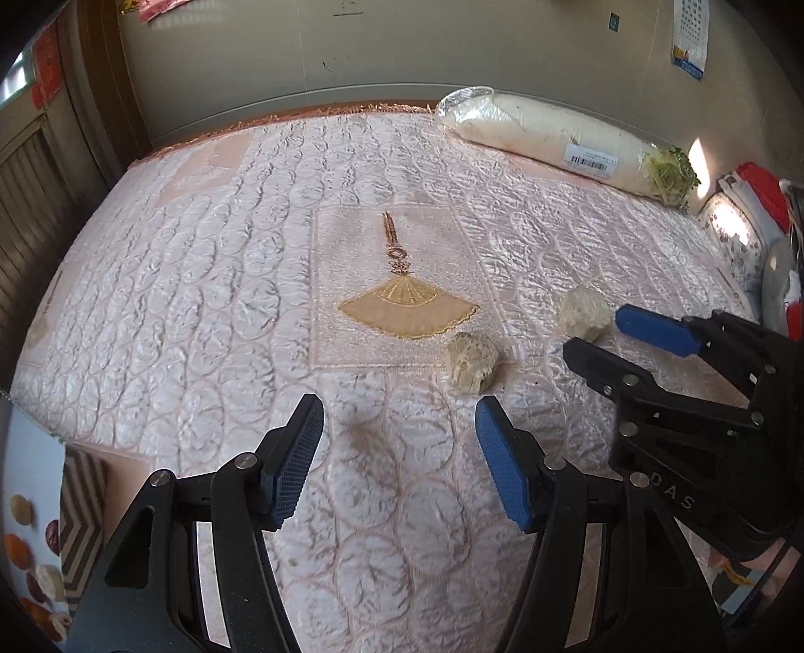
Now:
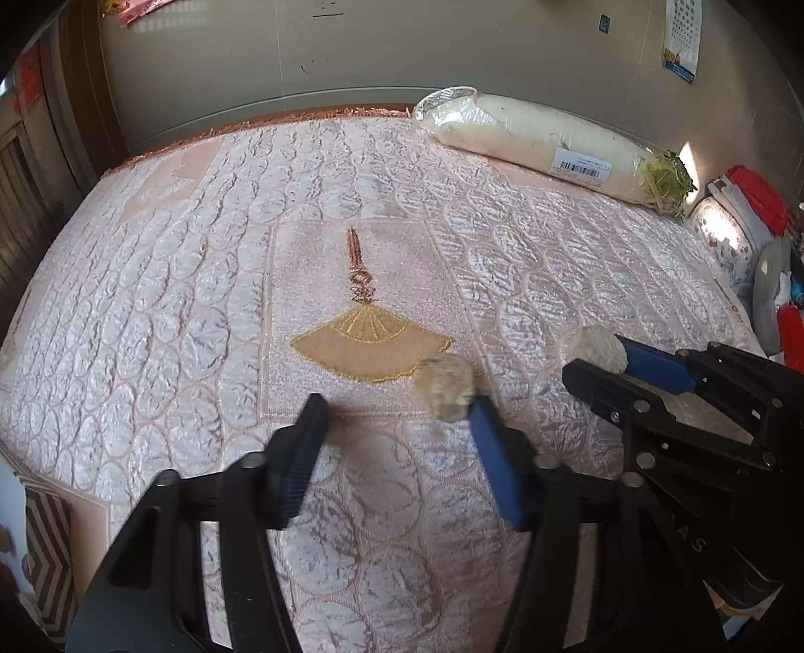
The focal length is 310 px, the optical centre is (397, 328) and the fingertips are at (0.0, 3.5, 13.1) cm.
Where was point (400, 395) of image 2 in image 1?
[434, 350]
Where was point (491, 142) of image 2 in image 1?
[507, 138]
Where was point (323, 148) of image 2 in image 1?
[353, 141]
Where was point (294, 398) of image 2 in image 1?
[342, 351]
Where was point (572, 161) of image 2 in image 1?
[581, 155]
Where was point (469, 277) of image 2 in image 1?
[490, 255]
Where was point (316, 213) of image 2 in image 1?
[353, 199]
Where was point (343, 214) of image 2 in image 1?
[378, 200]
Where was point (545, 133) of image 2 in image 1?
[556, 129]
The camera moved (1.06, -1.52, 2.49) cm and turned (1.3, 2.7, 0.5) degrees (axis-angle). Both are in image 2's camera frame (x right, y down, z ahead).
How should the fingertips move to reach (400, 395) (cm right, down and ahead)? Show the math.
In image 1: (434, 350)
Lens distortion: small
Without the rotation = (434, 350) rotated by (-1.3, -2.7, -0.5) degrees = (420, 357)
Shift in y = 357 - 395 = -38 px
Pixels from centre = 357 - 328 = 29 px
Depth = (focal length * move down - pixels from centre * move ahead) / shift = (310 * (-1.52) - 29 * 2.49) / (-38) = (-471.2 - 72.21) / (-38) = -543.41 / (-38) = 14.3 cm
Right of the camera = (x - centre x) * depth / focal length = (400 - 397) * 14.3 / 310 = 0.1 cm
Down from the camera = (y - centre y) * depth / focal length = (395 - 328) * 14.3 / 310 = 3.1 cm
From the fingertips = (right, down, depth) - fingertips = (0.1, 3.1, 14.3) - (0.0, 3.5, 13.1) = (0.1, -0.4, 1.2) cm
Would closing now pinch that exact spot? maybe
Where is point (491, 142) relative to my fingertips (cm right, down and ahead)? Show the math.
In image 1: (507, 138)
Lens distortion: too large to triangulate
Depth by eye: about 23.8 cm
Right of the camera: about 8.6 cm
Down from the camera: about -17.1 cm
From the fingertips = (right, down, depth) - fingertips = (8.6, -17.1, 23.8) - (0.0, 3.5, 13.1) = (8.6, -20.6, 10.7) cm
Would closing now pinch that exact spot? no
